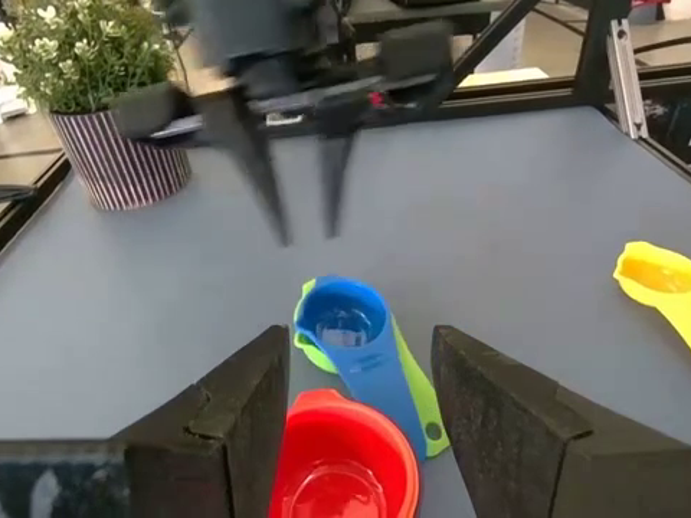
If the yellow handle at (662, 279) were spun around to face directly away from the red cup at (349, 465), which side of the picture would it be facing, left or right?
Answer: right
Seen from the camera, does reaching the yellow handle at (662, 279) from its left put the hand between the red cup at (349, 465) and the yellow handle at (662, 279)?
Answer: yes
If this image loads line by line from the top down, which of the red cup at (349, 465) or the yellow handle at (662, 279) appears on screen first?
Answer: the yellow handle
